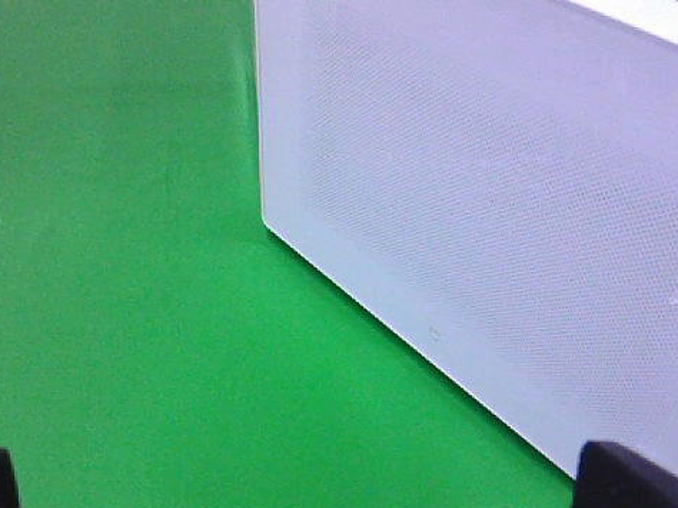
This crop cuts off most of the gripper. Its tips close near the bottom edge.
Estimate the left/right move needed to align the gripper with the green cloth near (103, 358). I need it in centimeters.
12.6 left

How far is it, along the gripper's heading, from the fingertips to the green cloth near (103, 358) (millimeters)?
332

